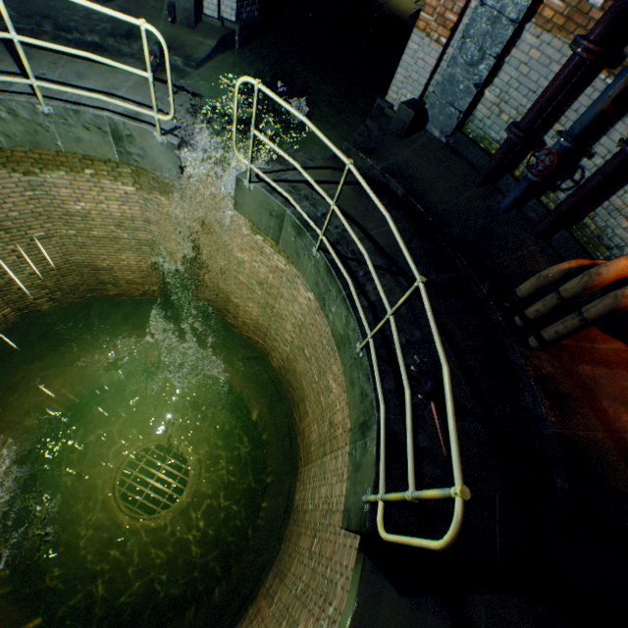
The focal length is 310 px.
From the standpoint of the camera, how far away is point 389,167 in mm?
5258

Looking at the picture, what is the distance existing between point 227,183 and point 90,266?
443 centimetres

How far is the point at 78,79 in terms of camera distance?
454 centimetres

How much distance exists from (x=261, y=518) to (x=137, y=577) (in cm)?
419

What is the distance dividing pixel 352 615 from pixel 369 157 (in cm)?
583

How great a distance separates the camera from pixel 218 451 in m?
12.5

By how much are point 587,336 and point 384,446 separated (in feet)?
10.9

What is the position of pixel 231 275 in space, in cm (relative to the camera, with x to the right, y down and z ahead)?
(-183, -85, 692)

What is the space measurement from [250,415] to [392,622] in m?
10.8

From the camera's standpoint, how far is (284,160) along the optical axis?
491 cm

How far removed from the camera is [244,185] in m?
4.50

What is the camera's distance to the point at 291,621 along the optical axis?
155 inches

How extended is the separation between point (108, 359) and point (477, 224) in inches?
456

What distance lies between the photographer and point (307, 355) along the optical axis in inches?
244

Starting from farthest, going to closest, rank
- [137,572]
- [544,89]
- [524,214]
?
[137,572]
[524,214]
[544,89]

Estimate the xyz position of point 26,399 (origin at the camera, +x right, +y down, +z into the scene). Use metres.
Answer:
(-8.47, 2.53, 9.27)

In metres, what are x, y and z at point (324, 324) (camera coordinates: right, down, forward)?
(0.17, 0.17, 5.21)

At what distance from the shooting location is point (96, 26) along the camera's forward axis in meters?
5.19

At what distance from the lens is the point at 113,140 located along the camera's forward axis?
461 centimetres

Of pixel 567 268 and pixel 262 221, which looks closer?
pixel 567 268

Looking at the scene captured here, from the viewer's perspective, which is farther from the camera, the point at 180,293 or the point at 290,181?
the point at 180,293

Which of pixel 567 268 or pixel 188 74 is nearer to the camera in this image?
pixel 567 268

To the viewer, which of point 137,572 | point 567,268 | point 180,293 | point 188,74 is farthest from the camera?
point 137,572
